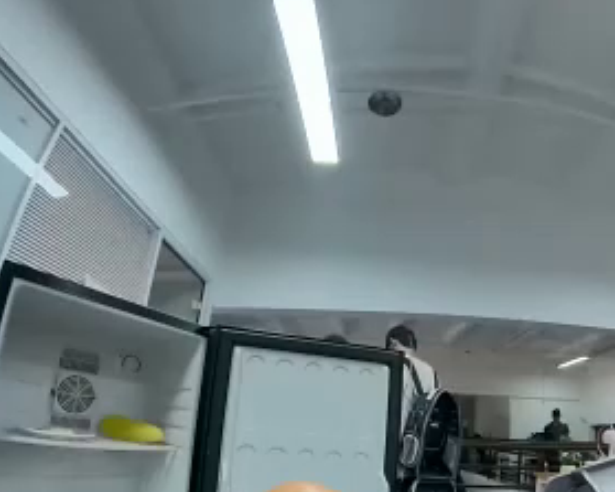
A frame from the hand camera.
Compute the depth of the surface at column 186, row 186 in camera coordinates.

approximately 290 centimeters

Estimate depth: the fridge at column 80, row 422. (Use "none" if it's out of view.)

approximately 54 centimeters

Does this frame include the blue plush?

nope

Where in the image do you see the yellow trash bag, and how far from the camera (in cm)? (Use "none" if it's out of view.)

none

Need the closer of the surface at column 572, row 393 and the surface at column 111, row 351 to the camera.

the surface at column 111, row 351

